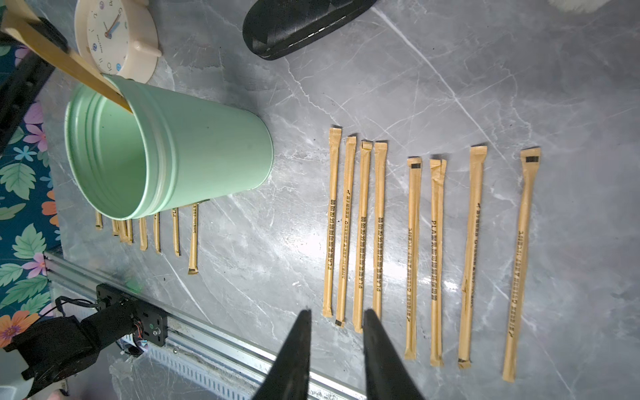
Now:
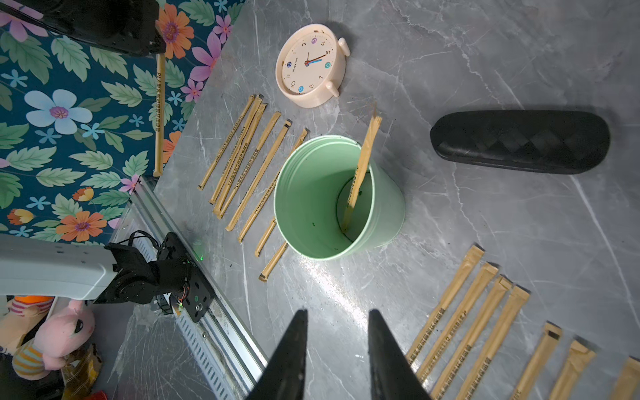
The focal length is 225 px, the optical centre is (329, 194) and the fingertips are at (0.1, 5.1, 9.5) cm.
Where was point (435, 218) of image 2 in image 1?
[294, 123]
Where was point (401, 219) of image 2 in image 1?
[270, 143]
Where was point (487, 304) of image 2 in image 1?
[362, 173]
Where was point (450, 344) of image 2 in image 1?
[351, 226]
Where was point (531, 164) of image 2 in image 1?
[328, 16]
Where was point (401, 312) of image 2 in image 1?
[307, 225]
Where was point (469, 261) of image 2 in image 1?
[334, 144]
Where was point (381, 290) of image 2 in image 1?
[284, 217]
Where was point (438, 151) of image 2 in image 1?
[259, 54]
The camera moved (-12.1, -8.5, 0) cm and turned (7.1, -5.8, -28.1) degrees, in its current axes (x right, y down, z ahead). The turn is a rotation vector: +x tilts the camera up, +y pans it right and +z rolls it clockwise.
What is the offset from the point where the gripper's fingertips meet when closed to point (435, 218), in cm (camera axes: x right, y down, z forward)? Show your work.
Match in image 1: (294, 123)
Lens distortion: small
With the camera's turn undone = (294, 123) rotated by (-7.1, 5.8, 28.1) degrees = (346, 149)
Shift in x = 346 - 435 = -89 px
Pixels from centre = 346 - 329 = 17 px
Depth = (focal length × move right - pixels from centre × move ahead) / shift = (225 × (-12.1) - 17 × 0) / (-89) = (-2722.5 - 0) / (-89) = -2722.5 / (-89) = 30.6 cm
Right of the camera ≈ 14.3 cm
Down from the camera ≈ 3.0 cm
Offset = (right, down, depth) - fingertips = (14.3, 3.0, 30.6) - (0.1, 5.1, 9.5) = (14.2, -2.1, 21.1) cm
Between the fingers? no
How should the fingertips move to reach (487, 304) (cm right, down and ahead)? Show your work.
Match in image 1: (362, 173)
Lens distortion: small
With the camera's turn undone = (362, 173) rotated by (-7.1, 5.8, 28.1) degrees = (384, 224)
Shift in x = 384 - 487 = -103 px
Pixels from centre = 384 - 329 = 55 px
Depth = (focal length × move right - pixels from centre × move ahead) / shift = (225 × (-12.1) - 55 × 0) / (-103) = (-2722.5 - 0) / (-103) = -2722.5 / (-103) = 26.4 cm
Right of the camera ≈ 18.5 cm
Down from the camera ≈ 12.1 cm
Offset = (right, down, depth) - fingertips = (18.5, 12.1, 26.4) - (0.1, 5.1, 9.5) = (18.4, 7.0, 16.9) cm
Between the fingers? no
